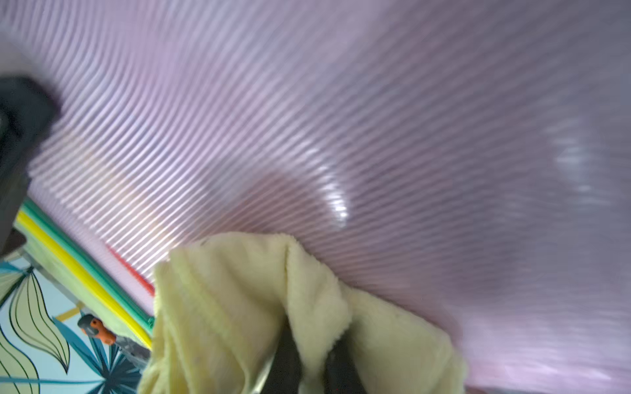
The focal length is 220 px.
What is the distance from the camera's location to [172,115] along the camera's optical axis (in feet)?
0.253

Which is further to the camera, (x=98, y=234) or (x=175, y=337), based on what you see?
(x=98, y=234)

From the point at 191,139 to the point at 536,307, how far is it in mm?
116

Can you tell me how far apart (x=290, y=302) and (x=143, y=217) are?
0.099 meters

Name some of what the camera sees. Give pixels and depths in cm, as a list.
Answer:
- pink bag [375, 136]: 5.5 cm
- cloth [238, 306]: 7.8 cm

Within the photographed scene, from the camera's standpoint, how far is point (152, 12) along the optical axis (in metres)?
0.061

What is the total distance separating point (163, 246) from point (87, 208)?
67 mm

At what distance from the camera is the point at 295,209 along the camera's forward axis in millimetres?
77

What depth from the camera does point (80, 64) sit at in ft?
0.270

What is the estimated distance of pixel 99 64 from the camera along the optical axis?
7.9 cm

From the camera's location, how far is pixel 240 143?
7.1cm

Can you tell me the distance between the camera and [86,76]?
8.4 cm

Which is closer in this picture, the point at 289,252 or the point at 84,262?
the point at 289,252

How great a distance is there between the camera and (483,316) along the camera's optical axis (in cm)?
7.0

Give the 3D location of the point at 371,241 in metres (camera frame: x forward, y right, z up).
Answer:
(0.072, 0.020, -0.014)

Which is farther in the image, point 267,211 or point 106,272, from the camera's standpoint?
point 106,272

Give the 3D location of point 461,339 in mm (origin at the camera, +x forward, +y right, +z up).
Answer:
(78, 54, -48)

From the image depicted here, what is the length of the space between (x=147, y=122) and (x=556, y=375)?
0.525 ft
